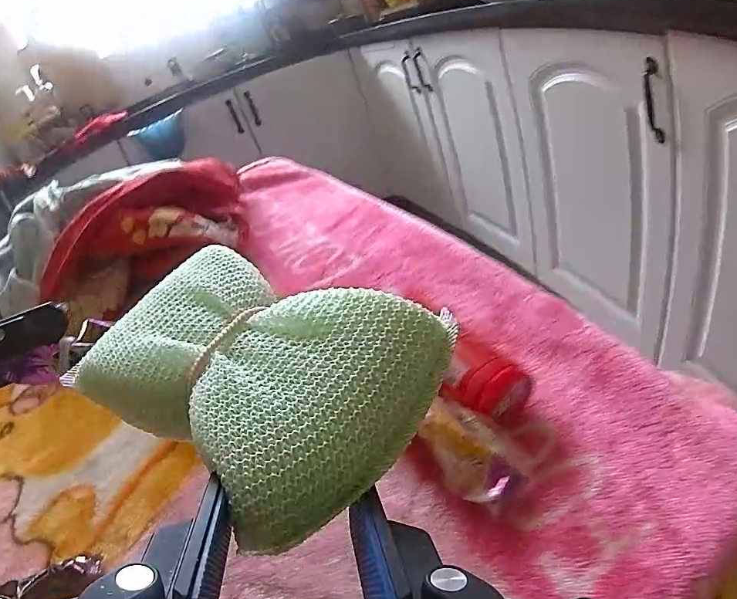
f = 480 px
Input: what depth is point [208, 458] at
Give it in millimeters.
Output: 109 mm.
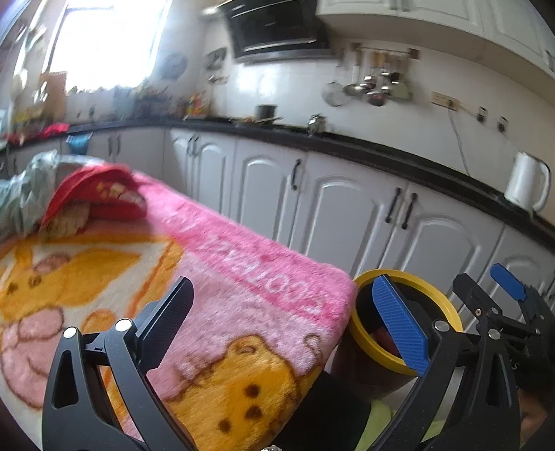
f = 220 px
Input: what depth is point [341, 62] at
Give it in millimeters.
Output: 1078 mm.
